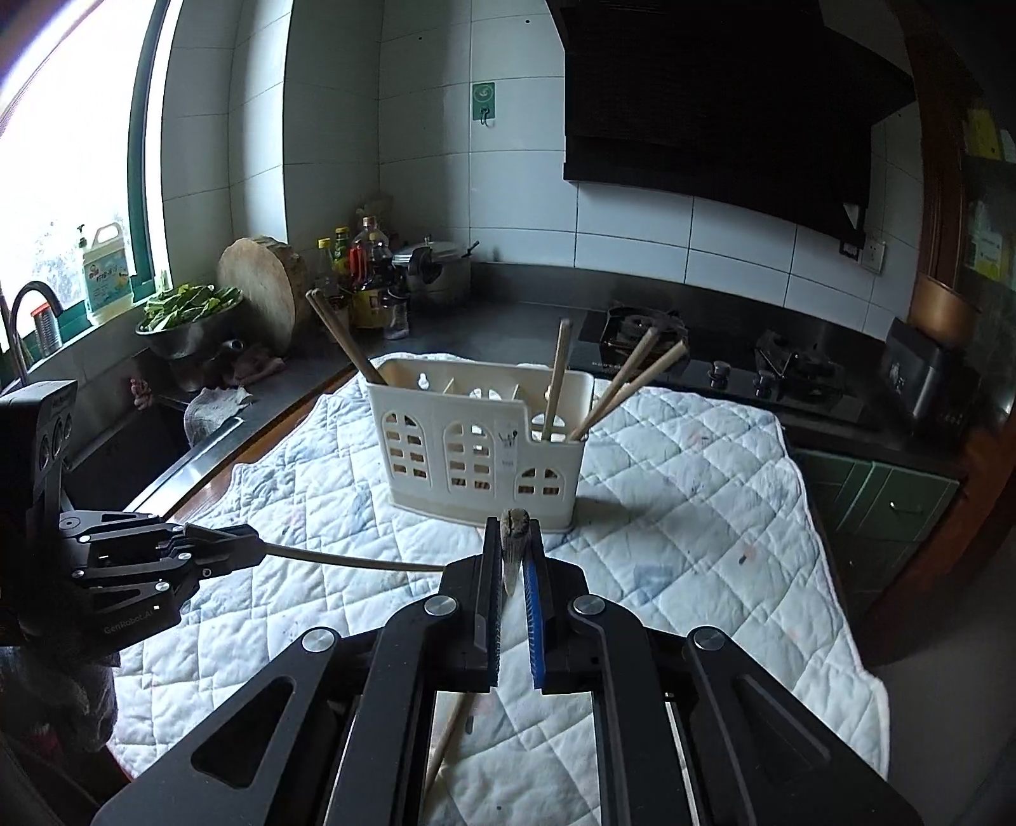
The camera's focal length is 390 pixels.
The scene depth at the white quilted cloth is 373 millimeters.
Of the pair the white utensil holder and the round wooden block, the one farther out is the round wooden block.
Straight-line distance, the round wooden block at (262, 268) to the white quilted cloth at (693, 523): 908 millimeters.
The width across the white utensil holder works out to 183 millimeters.
